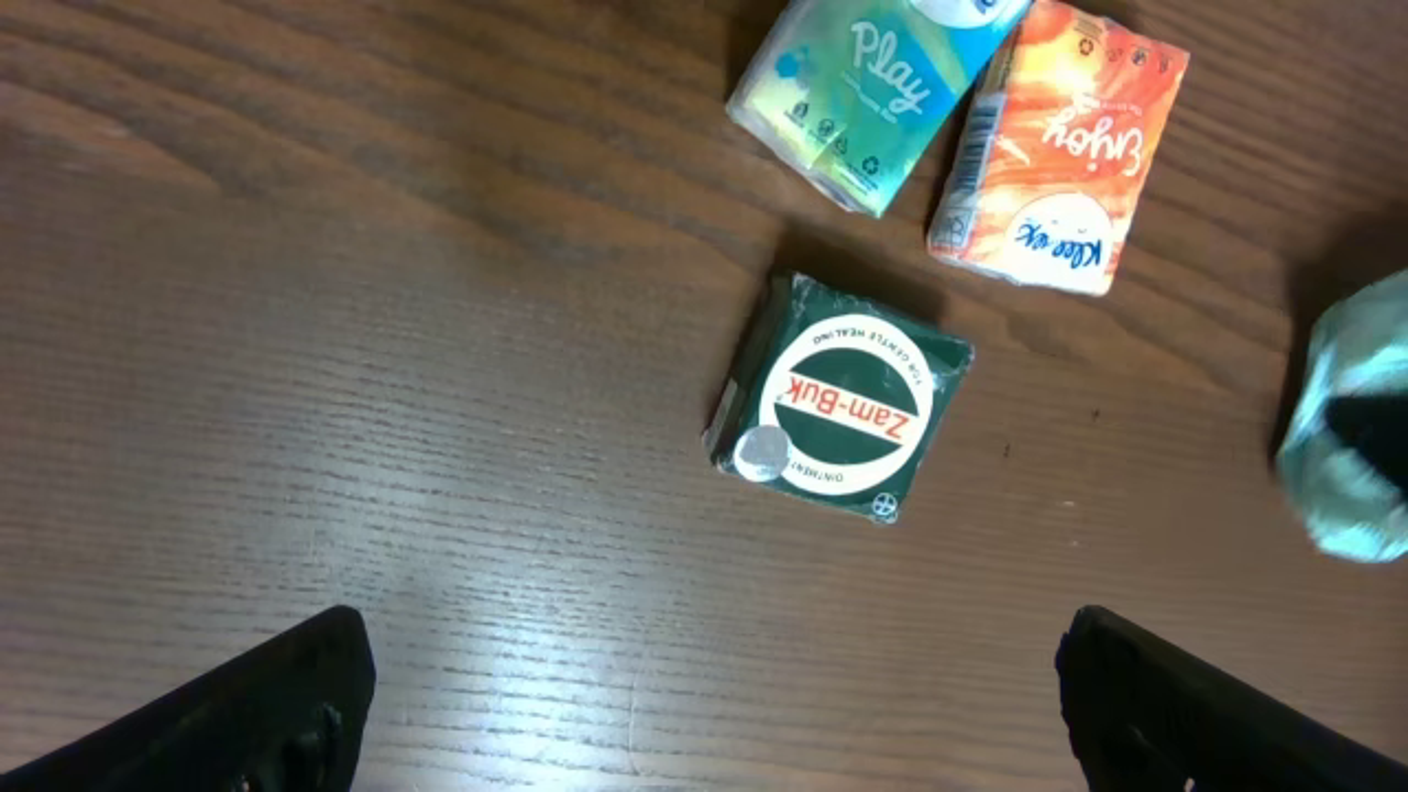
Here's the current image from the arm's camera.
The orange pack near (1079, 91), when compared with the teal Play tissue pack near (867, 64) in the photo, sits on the right.
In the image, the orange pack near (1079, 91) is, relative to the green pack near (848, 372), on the right.
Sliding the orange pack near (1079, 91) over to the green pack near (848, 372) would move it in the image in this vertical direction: down.
